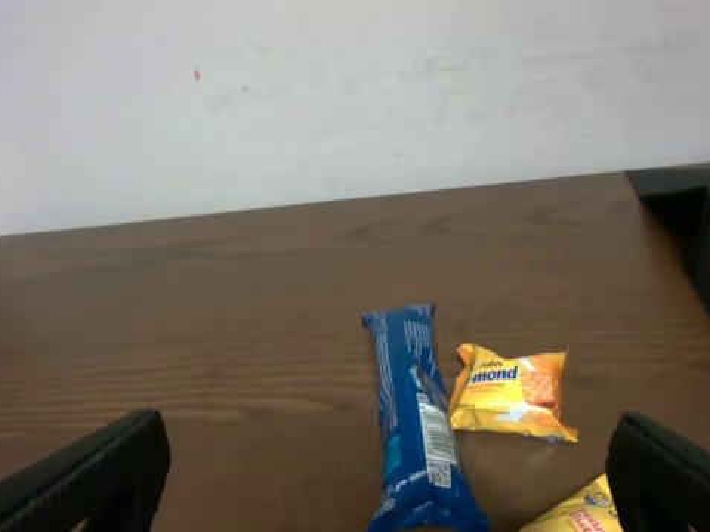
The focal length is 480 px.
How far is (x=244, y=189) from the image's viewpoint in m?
0.623

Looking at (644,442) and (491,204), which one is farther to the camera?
(491,204)

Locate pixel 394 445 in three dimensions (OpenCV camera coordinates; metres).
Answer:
(0.020, 0.092, 0.244)

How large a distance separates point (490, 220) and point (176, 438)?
0.365 metres

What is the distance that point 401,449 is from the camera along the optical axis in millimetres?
238

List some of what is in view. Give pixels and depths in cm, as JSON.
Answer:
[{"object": "white wall", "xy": [349, 89], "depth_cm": 55.1}]

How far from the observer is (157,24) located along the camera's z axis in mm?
527

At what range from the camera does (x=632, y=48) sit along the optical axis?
511 millimetres

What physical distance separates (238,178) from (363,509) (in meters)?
0.457

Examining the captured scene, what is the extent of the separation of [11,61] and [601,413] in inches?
26.76

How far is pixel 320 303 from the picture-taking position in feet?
1.403

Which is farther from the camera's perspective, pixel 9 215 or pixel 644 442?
pixel 9 215

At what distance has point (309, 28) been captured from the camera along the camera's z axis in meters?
0.521

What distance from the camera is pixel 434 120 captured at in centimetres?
56.4

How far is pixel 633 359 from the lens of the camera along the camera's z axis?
0.318m

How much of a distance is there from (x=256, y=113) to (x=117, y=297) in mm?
257

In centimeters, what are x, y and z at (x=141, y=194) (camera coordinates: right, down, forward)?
(-27.4, -9.2, 63.4)

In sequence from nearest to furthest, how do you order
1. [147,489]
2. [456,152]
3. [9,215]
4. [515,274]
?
[147,489], [515,274], [456,152], [9,215]
